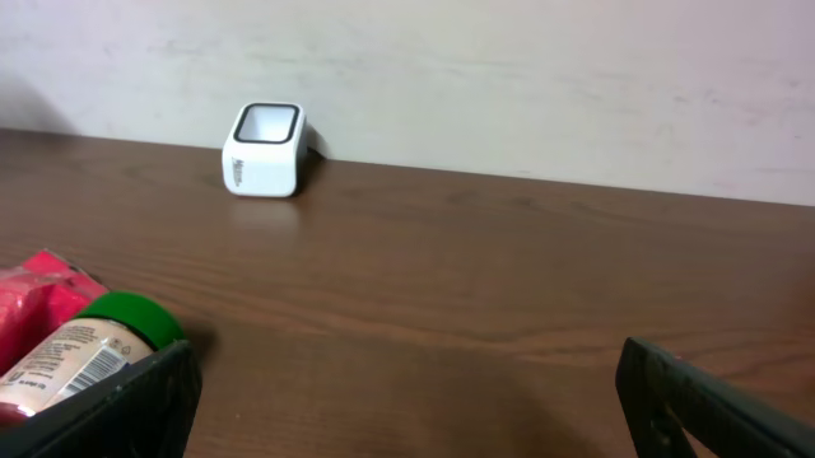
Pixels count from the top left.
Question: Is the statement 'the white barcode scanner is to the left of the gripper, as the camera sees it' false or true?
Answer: True

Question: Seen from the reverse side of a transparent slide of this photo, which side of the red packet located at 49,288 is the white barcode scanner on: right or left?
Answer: Left

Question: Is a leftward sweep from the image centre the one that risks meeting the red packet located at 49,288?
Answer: Yes

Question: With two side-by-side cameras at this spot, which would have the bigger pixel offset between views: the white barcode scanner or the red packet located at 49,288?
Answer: The red packet

